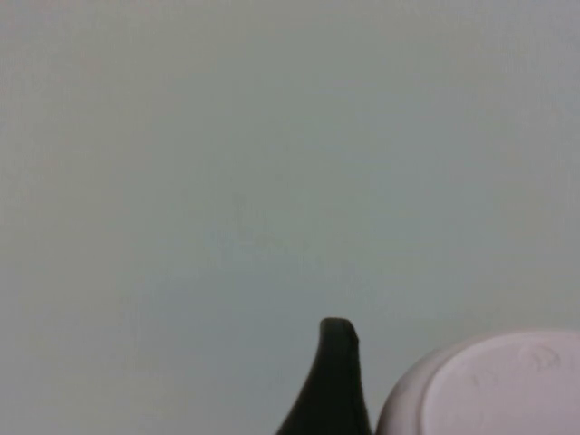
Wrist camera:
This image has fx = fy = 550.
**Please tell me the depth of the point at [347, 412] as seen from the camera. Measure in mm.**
86 millimetres.

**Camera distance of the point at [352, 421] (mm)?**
85 millimetres.

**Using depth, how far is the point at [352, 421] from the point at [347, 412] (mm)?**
2 millimetres.

